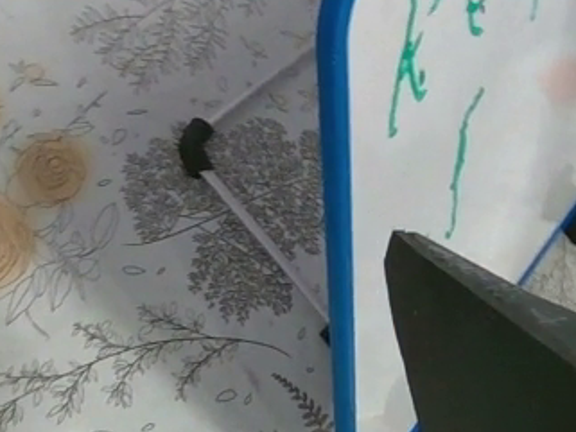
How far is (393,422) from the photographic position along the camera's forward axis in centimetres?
28.1

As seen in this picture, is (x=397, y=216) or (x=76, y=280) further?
(x=76, y=280)

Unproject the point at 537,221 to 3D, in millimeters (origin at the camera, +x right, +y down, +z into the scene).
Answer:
(104, 1, 348)

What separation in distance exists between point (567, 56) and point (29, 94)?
207mm

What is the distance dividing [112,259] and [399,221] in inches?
4.84

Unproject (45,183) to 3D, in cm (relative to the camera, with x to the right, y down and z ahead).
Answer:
(-9.4, -1.2, 29.0)

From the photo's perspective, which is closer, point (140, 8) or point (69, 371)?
point (69, 371)

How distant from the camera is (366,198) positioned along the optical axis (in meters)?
0.20

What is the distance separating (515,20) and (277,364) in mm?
157

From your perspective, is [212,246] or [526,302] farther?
[212,246]

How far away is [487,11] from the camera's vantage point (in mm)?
220

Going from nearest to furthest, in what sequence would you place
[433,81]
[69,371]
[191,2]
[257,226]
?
[433,81] < [69,371] < [257,226] < [191,2]

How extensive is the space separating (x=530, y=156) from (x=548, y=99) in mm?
23

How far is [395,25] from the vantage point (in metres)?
0.18

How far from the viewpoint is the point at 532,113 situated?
289 mm

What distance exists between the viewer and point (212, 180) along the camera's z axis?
0.32 metres

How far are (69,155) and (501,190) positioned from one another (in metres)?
0.16

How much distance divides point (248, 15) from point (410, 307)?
256mm

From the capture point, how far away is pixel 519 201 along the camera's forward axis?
318 millimetres

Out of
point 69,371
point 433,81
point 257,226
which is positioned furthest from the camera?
point 257,226

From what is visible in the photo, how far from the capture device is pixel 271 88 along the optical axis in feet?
1.18

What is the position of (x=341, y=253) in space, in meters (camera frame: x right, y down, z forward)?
(0.013, 0.009, 0.199)

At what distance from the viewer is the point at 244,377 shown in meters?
0.31
